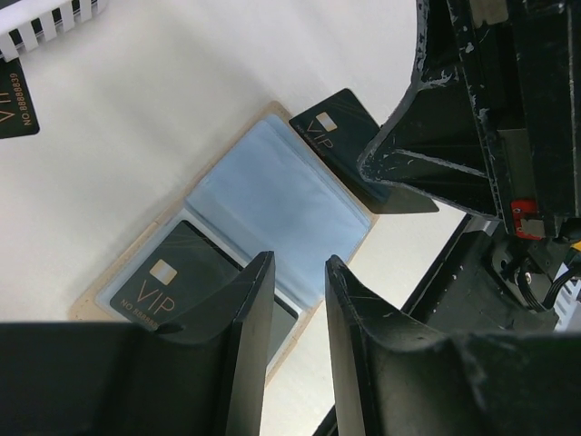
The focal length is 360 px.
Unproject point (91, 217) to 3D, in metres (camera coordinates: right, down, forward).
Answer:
(-0.099, -0.001, 0.171)

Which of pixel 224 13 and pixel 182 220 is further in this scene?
pixel 224 13

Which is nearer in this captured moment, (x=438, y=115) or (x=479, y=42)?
(x=479, y=42)

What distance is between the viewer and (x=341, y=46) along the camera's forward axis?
243 mm

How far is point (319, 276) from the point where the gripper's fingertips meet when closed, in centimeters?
6.7

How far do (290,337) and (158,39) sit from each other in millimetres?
182

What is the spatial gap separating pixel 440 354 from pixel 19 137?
0.197 meters

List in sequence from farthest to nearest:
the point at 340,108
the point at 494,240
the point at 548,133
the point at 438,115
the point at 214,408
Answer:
the point at 494,240 → the point at 340,108 → the point at 438,115 → the point at 548,133 → the point at 214,408

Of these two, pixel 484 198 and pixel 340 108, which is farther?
pixel 340 108

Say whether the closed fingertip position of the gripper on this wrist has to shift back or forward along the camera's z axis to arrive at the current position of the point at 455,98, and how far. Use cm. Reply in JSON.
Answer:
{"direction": "back", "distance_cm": 2.3}

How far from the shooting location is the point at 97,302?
6.61 inches

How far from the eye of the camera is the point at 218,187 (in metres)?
0.194

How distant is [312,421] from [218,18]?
24.5 cm

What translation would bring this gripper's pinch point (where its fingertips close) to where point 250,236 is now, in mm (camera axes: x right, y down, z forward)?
(-26, -9, 49)

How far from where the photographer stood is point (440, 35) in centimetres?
10.5

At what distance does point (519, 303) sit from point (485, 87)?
0.246 meters

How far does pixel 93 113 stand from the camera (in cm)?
17.6

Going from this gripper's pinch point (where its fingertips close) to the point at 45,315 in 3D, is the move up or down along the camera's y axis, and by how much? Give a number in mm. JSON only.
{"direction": "down", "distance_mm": 25}

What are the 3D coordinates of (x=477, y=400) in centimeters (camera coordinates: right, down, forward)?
(1.5, 1.5, 3.0)

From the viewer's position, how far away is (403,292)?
0.246 m

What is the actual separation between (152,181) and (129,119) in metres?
0.034

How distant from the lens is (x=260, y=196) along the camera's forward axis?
0.203 metres

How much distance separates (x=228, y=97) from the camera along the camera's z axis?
0.206 m

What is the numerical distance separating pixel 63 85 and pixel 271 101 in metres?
0.109

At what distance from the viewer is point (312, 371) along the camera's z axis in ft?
0.695

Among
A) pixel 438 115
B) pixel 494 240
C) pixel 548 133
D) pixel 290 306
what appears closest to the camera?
pixel 548 133

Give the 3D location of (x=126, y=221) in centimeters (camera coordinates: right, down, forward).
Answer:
(-8.5, 0.1, 17.7)
